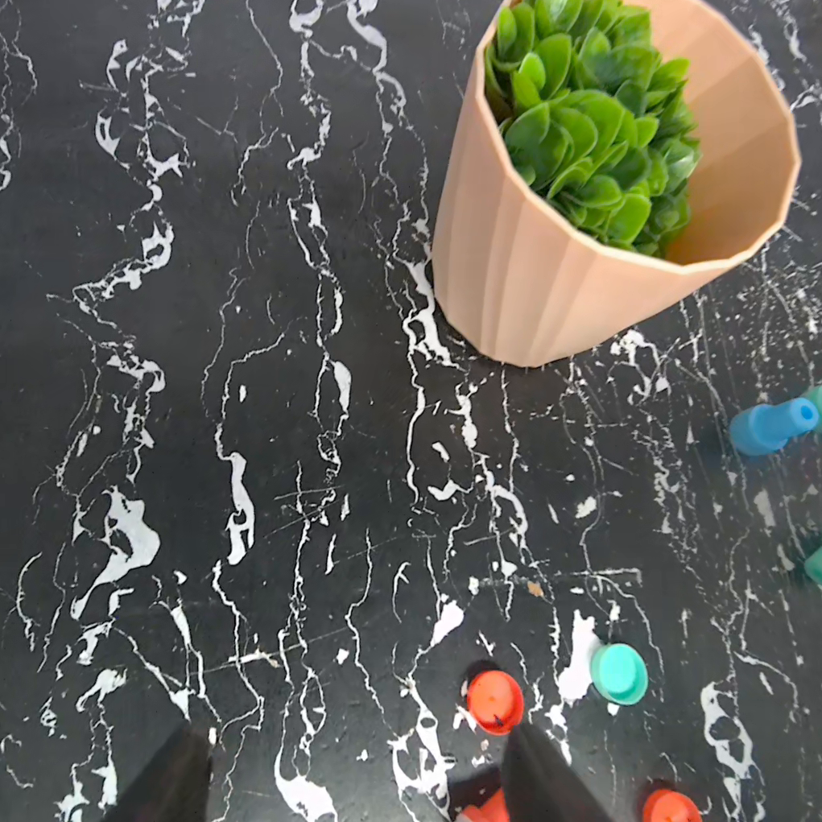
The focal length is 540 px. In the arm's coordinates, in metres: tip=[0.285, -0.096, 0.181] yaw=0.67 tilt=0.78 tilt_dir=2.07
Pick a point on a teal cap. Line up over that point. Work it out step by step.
Teal cap: at (617, 660)
Where the gripper would land: (303, 677)
Offset right in the picture ≈ 0.155 m
Offset up in the picture ≈ 0.006 m
Picture right, in the arm's axes = (cos(yaw), sin(yaw)) = (cos(0.67), sin(0.67)) = (0.784, 0.621)
Picture up, in the arm's axes = (-sin(yaw), cos(yaw)) = (-0.621, 0.784)
Move = offset right · picture right + offset up · picture up = 0.155 · (0.784, 0.621) + 0.006 · (-0.621, 0.784) = (0.118, 0.101) m
Goal = tip + move = (0.285, -0.096) + (0.118, 0.101) = (0.403, 0.005) m
Distance to move = √(0.118² + 0.101²) = 0.155 m
Lined up before moving (within 0.02 m)? 0.155 ≥ 0.02, so no
